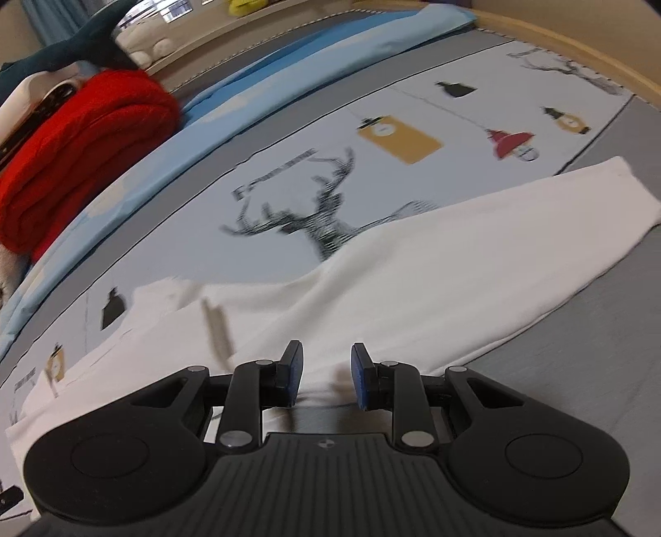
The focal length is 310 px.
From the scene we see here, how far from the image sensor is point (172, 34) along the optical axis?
0.800 m

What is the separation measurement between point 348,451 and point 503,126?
432 mm

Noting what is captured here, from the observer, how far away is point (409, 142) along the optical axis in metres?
0.358

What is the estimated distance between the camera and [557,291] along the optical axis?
0.205 metres

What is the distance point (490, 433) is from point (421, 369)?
0.540 ft

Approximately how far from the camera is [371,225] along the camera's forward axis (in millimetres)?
301

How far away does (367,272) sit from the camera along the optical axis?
0.272 metres

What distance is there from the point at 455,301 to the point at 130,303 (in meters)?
0.389

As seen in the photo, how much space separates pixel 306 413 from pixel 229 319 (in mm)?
123

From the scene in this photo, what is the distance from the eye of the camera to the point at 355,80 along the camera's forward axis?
19.85 inches

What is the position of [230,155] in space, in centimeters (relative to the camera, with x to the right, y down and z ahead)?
(-16.1, -20.3, 47.2)

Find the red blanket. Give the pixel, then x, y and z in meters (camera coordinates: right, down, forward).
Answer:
(78,144), at (-0.543, -0.290, 0.463)

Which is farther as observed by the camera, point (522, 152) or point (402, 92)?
point (402, 92)

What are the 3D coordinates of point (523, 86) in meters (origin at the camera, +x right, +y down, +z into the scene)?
(0.335, -0.324, 0.373)

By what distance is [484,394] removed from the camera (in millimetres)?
76

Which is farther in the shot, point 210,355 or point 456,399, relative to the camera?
point 210,355

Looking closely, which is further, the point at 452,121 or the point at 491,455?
the point at 452,121

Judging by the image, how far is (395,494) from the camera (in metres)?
0.042
